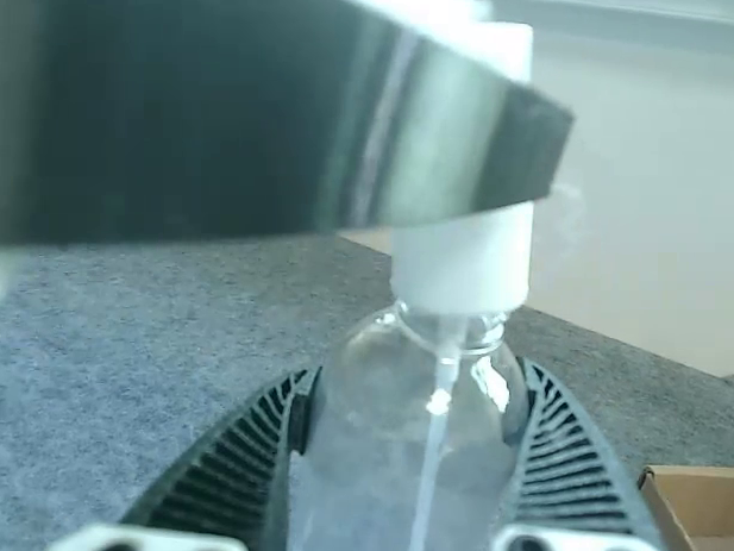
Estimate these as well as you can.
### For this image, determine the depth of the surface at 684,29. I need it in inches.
14.0 inches

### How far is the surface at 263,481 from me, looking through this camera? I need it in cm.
8.7 centimetres

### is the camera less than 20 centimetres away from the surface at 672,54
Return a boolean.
False

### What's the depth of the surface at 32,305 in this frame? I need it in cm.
38.9 centimetres

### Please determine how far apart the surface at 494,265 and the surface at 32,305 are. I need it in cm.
39.9 centimetres

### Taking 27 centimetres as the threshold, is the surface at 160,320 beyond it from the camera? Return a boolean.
True

